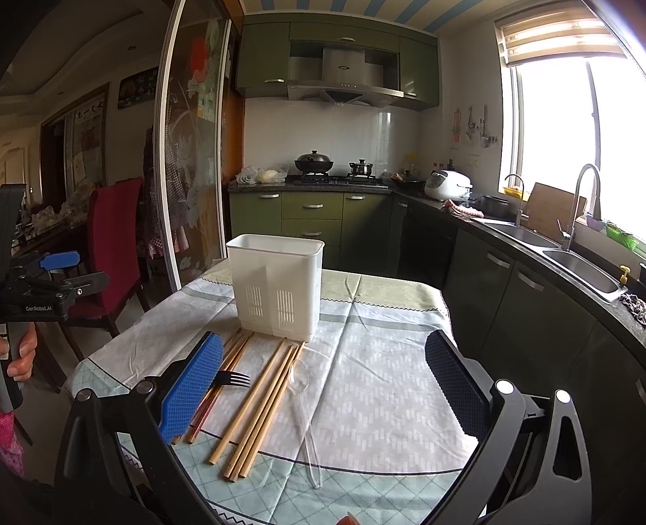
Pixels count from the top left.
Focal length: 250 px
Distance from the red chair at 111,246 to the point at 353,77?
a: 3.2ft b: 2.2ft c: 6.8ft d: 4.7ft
c
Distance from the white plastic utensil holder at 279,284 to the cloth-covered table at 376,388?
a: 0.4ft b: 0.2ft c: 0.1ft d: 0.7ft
d
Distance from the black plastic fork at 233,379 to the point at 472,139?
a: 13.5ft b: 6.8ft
b
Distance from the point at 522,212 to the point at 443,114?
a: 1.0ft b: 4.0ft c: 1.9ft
b
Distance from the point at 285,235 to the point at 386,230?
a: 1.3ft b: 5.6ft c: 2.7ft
c
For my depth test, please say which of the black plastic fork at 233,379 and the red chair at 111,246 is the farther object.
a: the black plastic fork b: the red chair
b
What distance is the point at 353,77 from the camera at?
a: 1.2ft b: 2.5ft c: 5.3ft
c
